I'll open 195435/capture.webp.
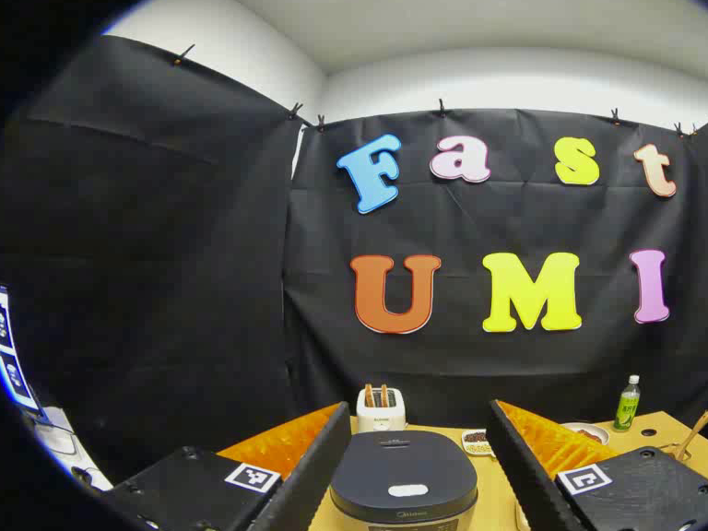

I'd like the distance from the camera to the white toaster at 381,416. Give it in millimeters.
596 mm.

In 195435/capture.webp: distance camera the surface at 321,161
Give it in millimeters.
1194 mm.

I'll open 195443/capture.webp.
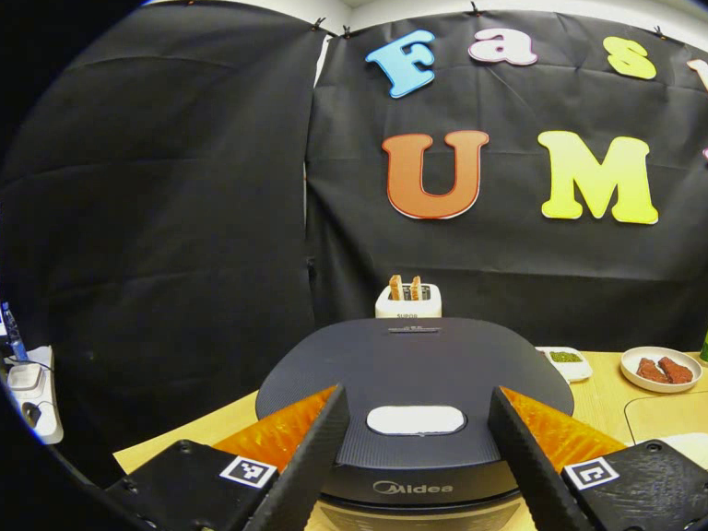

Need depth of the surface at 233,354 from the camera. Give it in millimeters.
816 mm.

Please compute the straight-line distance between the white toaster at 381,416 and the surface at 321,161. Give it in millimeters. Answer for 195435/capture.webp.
1093 mm.

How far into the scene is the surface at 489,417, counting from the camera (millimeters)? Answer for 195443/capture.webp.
127 mm.

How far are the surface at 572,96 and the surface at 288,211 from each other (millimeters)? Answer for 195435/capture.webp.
1423 mm.

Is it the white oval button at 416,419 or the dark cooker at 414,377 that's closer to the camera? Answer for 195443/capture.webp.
The white oval button.

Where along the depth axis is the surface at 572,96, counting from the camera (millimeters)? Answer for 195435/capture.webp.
871 mm.

